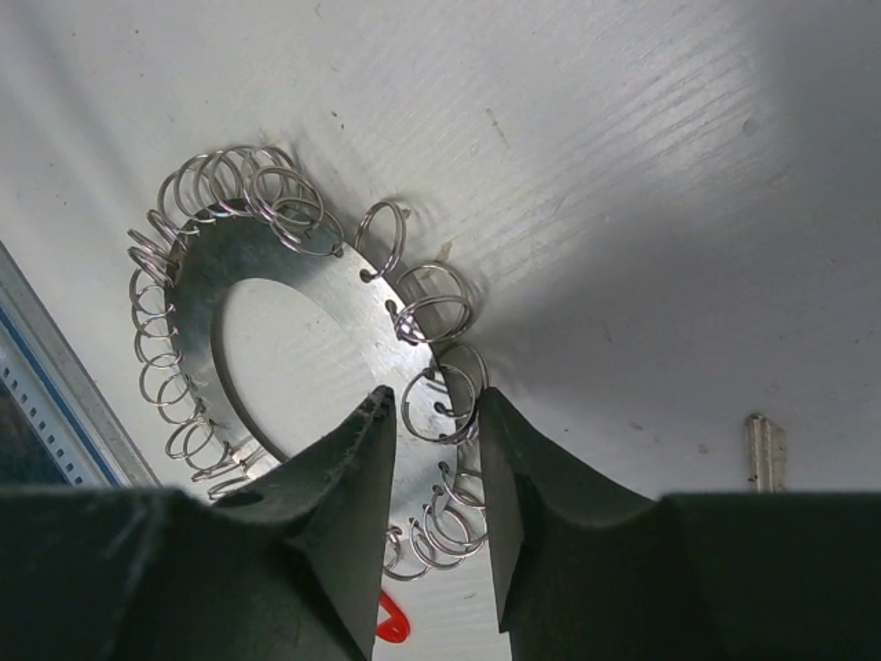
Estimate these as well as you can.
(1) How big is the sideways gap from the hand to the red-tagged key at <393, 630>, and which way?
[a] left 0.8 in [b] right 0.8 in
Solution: a
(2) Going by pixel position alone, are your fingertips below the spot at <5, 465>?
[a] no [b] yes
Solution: a
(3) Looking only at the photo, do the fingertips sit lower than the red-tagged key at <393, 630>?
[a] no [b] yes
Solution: a
